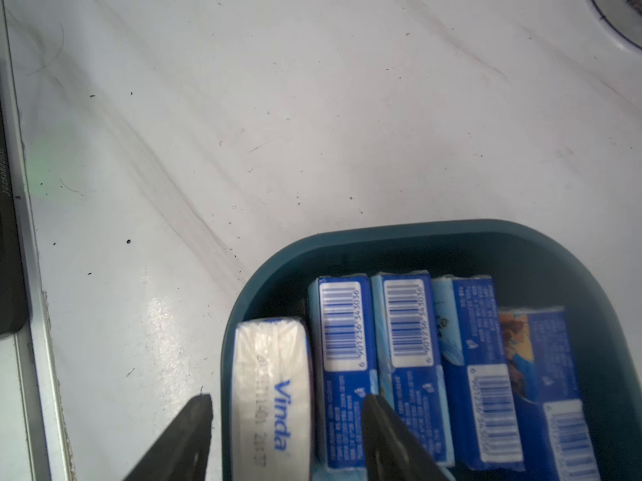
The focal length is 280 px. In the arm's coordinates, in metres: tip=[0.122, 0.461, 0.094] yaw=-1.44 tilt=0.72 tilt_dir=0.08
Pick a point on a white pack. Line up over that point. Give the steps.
White pack: at (272, 369)
Going straight down, the gripper lands at: (289, 411)
Gap right in the image ~ -0.005 m
Gap up in the image ~ 0.013 m
Image right, in the arm's axes = (cos(yaw), sin(yaw)) = (cos(-1.44), sin(-1.44)) = (0.130, -0.991)
Image up, in the arm's axes = (-sin(yaw), cos(yaw)) = (0.991, 0.130)
Move = gap right * image right + gap up * image up = -0.005 * (0.130, -0.991) + 0.013 * (0.991, 0.130) = (0.012, 0.007) m
Target = tip + move = (0.122, 0.461) + (0.012, 0.007) = (0.134, 0.468) m
Length of the move = sqrt(0.012**2 + 0.007**2) = 0.014 m
Lined up to begin with (within 0.02 m)? 0.014 < 0.02, so yes
